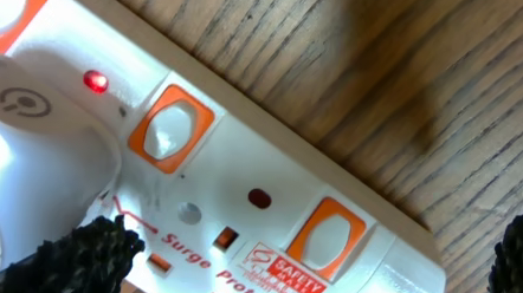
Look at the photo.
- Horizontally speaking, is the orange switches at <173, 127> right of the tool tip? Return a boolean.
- False
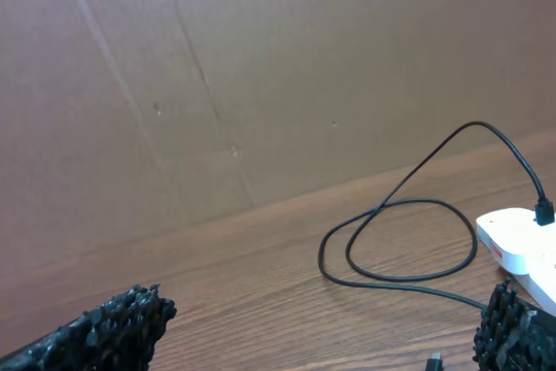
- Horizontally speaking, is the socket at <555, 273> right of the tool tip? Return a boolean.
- True
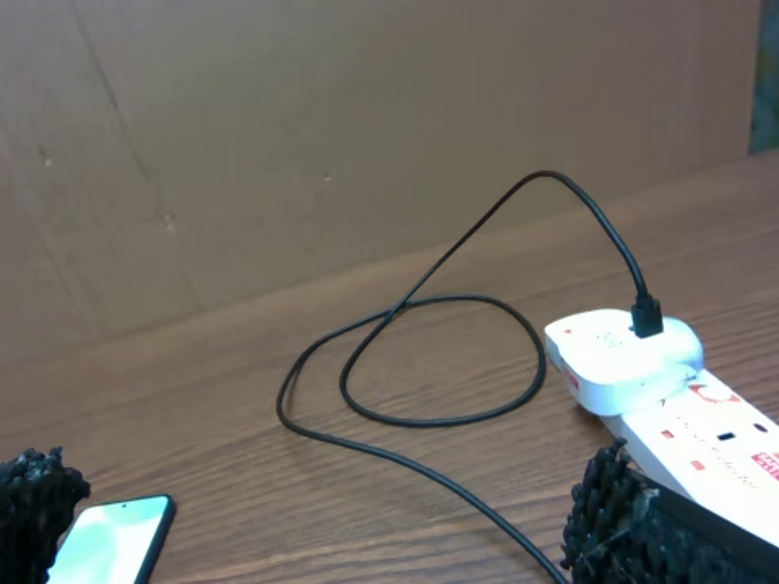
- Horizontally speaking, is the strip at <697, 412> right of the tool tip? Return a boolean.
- True
